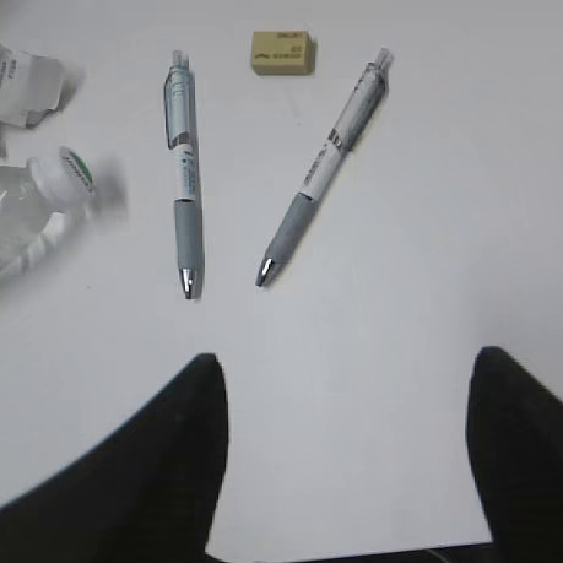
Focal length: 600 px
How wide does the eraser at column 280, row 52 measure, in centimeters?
2.3
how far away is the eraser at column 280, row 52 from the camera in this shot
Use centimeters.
33.5
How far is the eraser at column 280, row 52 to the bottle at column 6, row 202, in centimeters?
16.5
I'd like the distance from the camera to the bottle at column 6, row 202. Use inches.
12.4
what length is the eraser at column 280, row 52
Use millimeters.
35
